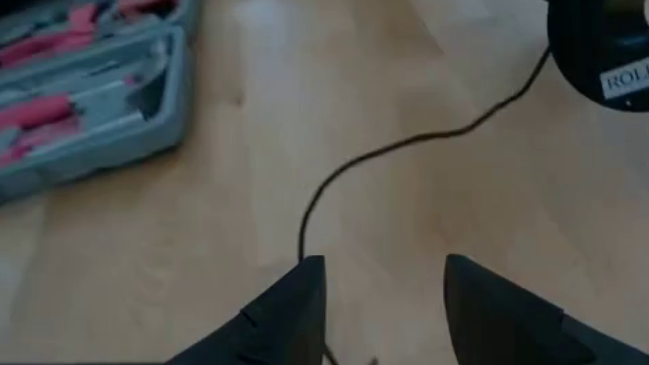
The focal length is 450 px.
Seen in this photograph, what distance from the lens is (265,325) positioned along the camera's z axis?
6.8 centimetres

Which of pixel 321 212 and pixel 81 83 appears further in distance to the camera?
pixel 81 83

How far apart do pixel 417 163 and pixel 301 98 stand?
95mm

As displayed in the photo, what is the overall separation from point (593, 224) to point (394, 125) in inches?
4.31

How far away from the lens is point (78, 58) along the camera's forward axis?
0.34 m

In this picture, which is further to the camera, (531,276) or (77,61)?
(77,61)

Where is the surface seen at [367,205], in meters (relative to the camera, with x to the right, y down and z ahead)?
(0.020, 0.011, 0.212)

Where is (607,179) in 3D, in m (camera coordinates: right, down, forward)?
(0.124, -0.002, 0.189)

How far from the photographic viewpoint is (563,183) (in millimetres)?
194

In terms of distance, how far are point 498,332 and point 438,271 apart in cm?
10.9

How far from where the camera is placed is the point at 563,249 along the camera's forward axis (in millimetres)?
173

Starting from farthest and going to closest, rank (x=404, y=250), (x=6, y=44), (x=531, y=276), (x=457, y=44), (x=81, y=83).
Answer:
(x=6, y=44) > (x=81, y=83) > (x=457, y=44) > (x=404, y=250) > (x=531, y=276)

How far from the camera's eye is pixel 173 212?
0.24m

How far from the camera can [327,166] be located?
0.24 m

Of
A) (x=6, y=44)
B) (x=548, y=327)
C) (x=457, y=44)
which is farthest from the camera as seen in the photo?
(x=6, y=44)

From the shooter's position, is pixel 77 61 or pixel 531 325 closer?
pixel 531 325

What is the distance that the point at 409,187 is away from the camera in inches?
8.38

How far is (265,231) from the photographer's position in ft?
0.71

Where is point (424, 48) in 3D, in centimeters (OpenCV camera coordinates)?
(6.4, -8.6, 28.6)

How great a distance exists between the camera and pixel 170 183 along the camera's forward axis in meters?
0.26

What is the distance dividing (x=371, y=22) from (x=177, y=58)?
136 millimetres

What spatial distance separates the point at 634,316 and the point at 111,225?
244mm

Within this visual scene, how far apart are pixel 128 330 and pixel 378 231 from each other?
11.9 cm
